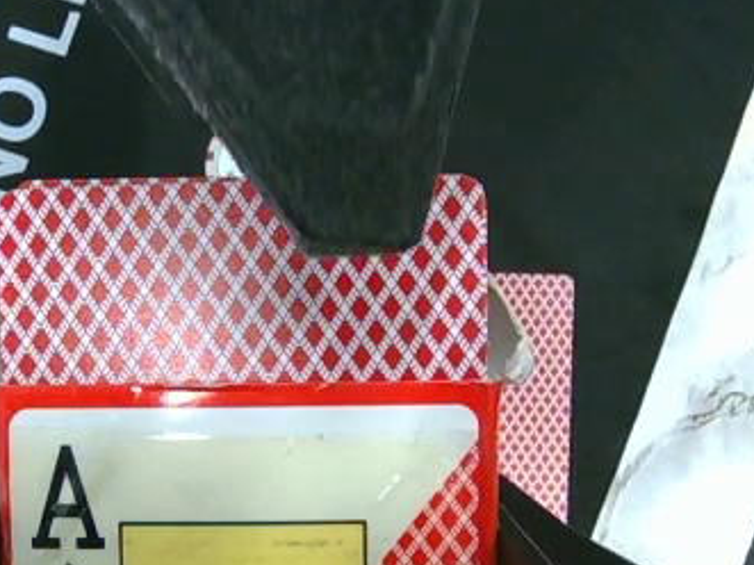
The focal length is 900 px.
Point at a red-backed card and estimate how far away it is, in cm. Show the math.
Position in the image: (133, 281)
Endpoints: (1, 283), (486, 278)
Size in pixels = √((486 − 1)² + (283 − 278)²) = 485 px
Actual size ≈ 6.2 cm
Distance = focal length × actual size / size in pixels = 900 × 6.2 / 485 = 11.5 cm
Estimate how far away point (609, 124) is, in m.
0.285
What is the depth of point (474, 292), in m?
0.112
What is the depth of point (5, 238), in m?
0.116
